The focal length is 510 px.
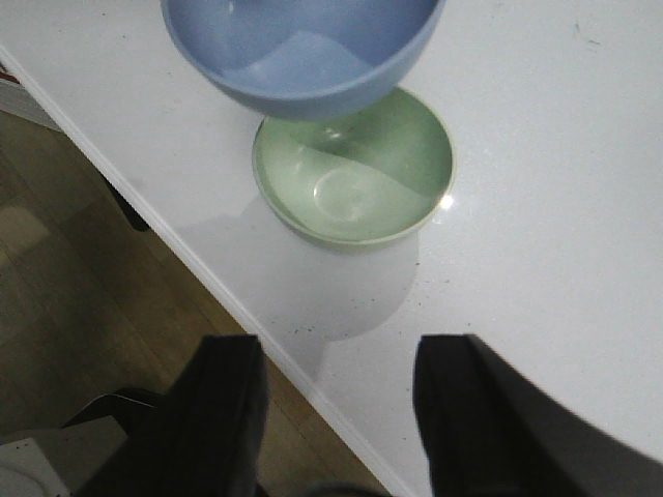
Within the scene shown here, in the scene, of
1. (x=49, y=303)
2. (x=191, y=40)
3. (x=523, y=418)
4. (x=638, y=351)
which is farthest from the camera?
(x=49, y=303)

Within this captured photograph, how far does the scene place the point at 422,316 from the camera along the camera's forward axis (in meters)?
0.35

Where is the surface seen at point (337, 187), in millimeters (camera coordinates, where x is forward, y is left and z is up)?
(376, -7, 36)

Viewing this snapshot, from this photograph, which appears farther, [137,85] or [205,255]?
[137,85]

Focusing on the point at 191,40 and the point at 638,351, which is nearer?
the point at 191,40

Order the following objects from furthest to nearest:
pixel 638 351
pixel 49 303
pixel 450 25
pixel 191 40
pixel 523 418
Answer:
pixel 49 303 > pixel 450 25 > pixel 638 351 > pixel 191 40 > pixel 523 418

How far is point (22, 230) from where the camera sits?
1.26m

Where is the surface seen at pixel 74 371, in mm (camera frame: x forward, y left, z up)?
(1117, 552, -293)

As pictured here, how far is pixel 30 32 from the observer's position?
0.46 metres

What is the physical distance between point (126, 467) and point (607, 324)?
1.143ft

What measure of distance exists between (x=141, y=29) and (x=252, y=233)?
0.764 feet

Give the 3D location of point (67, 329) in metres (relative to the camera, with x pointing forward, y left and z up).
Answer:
(1.156, 0.585, -0.210)

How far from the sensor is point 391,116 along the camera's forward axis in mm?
368

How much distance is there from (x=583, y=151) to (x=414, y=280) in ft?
0.59

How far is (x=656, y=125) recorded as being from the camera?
420 mm

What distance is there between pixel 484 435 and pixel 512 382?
0.01 meters

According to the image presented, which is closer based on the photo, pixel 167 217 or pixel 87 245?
pixel 167 217

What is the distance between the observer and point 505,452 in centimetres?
7.7

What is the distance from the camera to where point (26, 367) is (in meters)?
1.12

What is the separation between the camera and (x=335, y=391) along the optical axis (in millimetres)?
326

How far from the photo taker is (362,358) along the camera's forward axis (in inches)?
13.18

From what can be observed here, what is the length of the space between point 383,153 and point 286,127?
75 millimetres

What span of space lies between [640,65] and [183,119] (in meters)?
0.40
